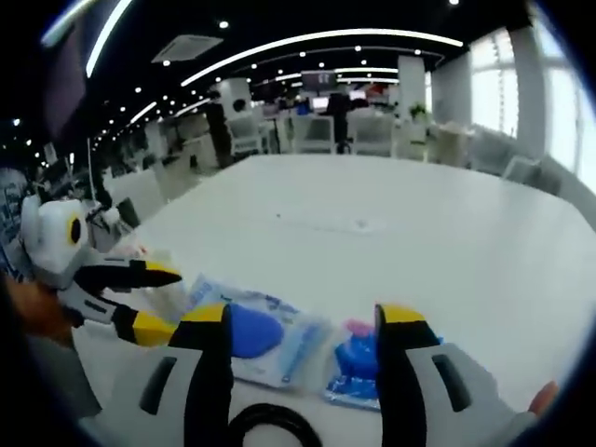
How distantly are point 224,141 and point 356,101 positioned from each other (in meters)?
2.399

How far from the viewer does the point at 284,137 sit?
146.83 inches

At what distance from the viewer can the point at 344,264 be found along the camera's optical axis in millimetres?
324

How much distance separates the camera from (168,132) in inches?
160.85

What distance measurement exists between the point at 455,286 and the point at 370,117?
6.411 feet

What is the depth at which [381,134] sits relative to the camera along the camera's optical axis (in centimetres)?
180.4

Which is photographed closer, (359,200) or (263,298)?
(263,298)

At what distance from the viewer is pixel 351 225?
41.8 cm

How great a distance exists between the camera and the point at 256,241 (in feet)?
1.334

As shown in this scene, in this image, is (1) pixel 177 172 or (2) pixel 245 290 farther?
(1) pixel 177 172

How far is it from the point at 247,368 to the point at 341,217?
36.0cm

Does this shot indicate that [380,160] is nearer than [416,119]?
Yes

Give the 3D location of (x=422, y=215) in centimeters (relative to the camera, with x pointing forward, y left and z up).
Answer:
(41.7, -29.1, 1.2)

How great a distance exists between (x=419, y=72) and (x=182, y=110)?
6.437 m

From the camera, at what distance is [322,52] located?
3814 mm

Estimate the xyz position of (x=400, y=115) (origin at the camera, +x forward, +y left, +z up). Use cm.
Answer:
(429.5, -265.5, 283.1)

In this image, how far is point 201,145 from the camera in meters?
4.041
